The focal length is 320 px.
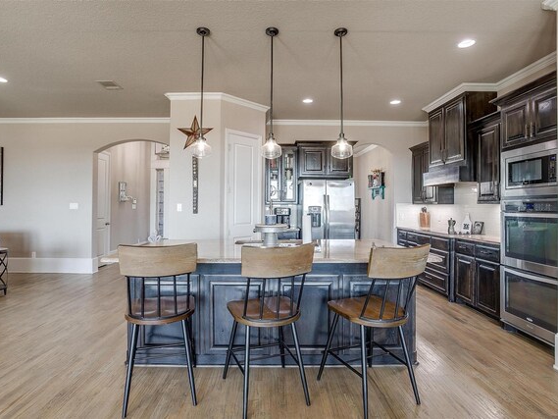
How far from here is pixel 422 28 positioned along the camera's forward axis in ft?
9.16

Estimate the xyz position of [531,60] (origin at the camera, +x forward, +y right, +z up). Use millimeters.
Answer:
(3385, 2639, 1563)

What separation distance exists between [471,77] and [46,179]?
682 centimetres

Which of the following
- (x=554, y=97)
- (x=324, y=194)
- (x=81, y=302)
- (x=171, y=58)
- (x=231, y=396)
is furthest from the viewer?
(x=324, y=194)

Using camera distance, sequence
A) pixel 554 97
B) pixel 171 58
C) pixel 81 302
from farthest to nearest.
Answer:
pixel 81 302 → pixel 171 58 → pixel 554 97

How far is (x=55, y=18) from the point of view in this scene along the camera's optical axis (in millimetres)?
2589

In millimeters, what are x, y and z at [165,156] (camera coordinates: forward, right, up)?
(8865, -3202, 1490)

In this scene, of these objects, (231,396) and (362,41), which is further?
(362,41)

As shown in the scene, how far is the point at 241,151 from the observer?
4685 millimetres

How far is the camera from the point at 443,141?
441 cm

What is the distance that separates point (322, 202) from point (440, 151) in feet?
6.32

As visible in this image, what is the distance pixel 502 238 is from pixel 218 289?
278 cm

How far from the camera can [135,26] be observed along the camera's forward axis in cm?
272

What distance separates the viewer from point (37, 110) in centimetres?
511

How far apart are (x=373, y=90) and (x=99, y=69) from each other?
334 centimetres

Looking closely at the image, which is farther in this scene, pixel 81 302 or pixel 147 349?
pixel 81 302

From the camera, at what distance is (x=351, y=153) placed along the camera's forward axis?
122 inches

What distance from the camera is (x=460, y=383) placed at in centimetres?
225

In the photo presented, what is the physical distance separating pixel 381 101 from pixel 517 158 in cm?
212

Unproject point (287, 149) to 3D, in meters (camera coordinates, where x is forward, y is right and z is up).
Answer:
(5.64, 0.15, 1.06)

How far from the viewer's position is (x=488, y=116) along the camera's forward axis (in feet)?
12.1

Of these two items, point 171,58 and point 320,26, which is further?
point 171,58

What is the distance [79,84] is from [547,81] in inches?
196
